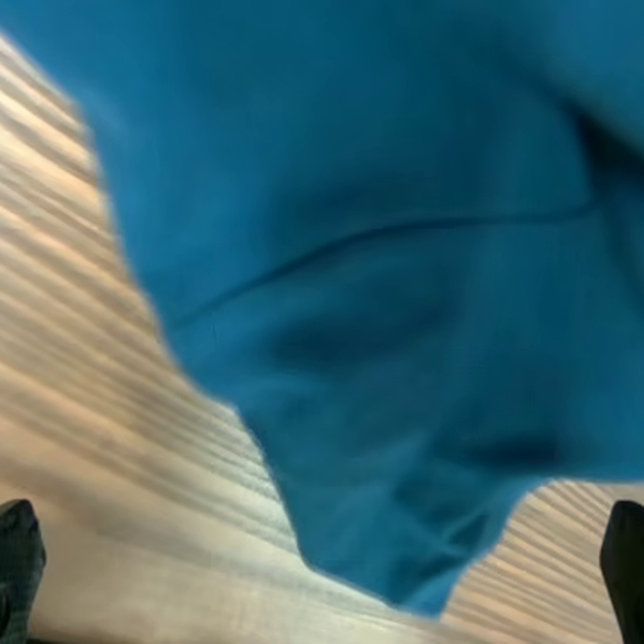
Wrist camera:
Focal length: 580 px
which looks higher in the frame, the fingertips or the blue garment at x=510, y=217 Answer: the blue garment at x=510, y=217
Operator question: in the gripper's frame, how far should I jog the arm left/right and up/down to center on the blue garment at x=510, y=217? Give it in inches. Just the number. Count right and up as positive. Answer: (2.3, 0.9)
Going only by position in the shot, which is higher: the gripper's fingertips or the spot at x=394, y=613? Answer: the gripper's fingertips
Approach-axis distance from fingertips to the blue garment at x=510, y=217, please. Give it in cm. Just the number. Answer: 10.6
